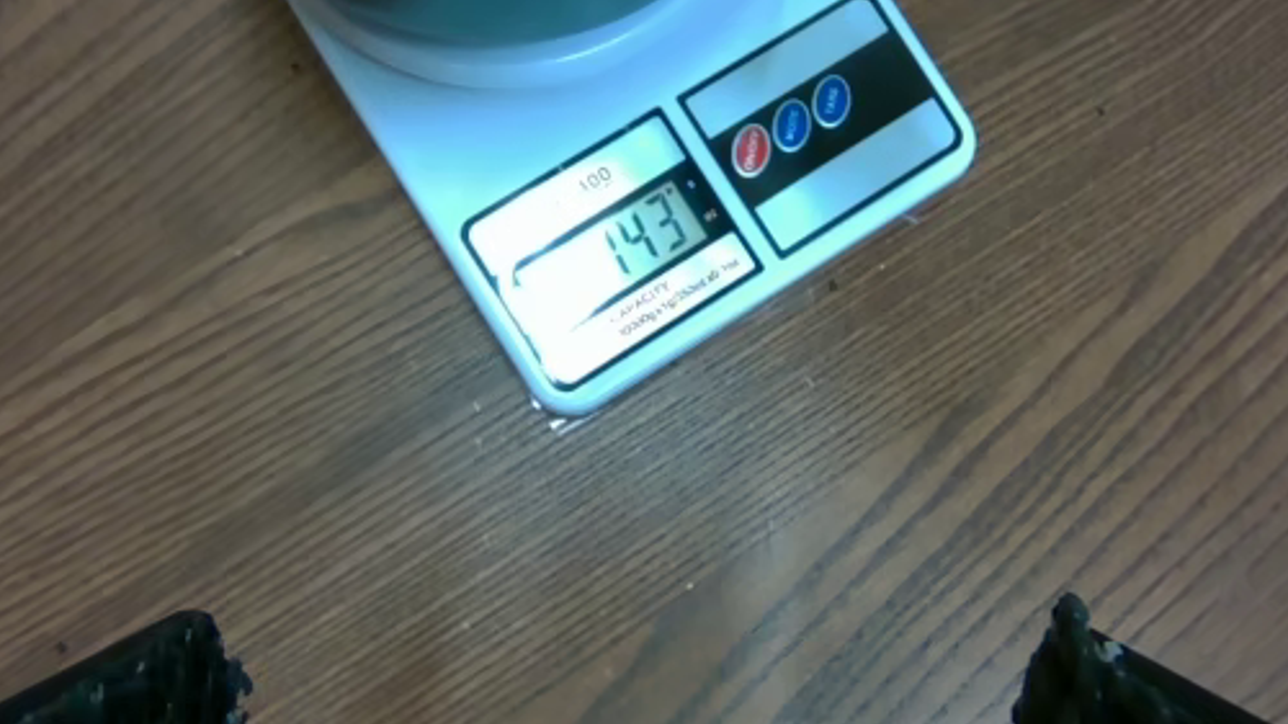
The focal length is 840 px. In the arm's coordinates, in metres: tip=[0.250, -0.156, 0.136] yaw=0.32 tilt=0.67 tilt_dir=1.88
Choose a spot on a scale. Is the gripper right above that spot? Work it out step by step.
Scale: at (647, 161)
Going straight down, the gripper lands at: (633, 593)
Offset right in the image ≈ 0.002 m
Offset up in the image ≈ 0.120 m
Image right, in the arm's axes = (cos(yaw), sin(yaw)) = (cos(0.32), sin(0.32)) = (0.949, 0.315)
Image up, in the arm's axes = (-sin(yaw), cos(yaw)) = (-0.315, 0.949)
Move = offset right × image right + offset up × image up = 0.002 × (0.949, 0.315) + 0.120 × (-0.315, 0.949) = (-0.036, 0.115) m
Goal = tip + move = (0.250, -0.156) + (-0.036, 0.115) = (0.214, -0.041) m
Distance to move = √((-0.036)² + 0.115²) = 0.121 m
Lined up (within 0.02 m)? 0.121 ≥ 0.02, so no
